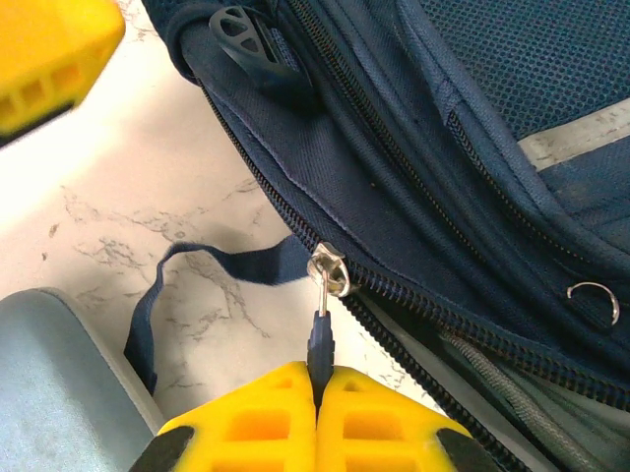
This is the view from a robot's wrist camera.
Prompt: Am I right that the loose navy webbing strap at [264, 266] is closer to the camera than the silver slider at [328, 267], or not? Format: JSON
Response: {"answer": false}

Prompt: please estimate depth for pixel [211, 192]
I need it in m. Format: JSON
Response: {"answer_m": 0.208}

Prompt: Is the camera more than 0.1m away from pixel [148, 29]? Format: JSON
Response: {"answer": true}

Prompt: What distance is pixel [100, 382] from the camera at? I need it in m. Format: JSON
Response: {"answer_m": 0.155}

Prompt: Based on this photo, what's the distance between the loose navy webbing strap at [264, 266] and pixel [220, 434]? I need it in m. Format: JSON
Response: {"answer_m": 0.128}

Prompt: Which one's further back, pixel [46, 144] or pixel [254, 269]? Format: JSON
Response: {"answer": "pixel [46, 144]"}

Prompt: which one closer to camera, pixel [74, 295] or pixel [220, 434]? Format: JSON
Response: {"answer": "pixel [220, 434]"}

